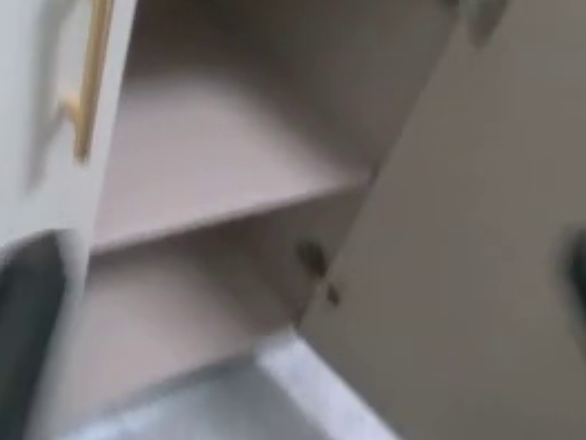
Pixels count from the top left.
- deeper object, the spot at (278, 83) vs the spot at (167, 198): the spot at (278, 83)
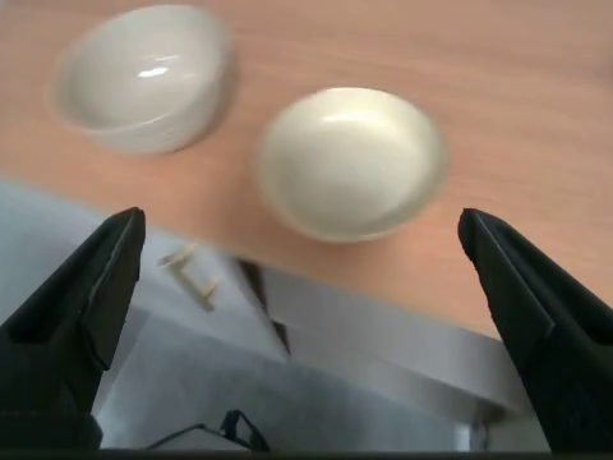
- deeper object, the spot at (294, 63) vs the spot at (368, 383): the spot at (368, 383)
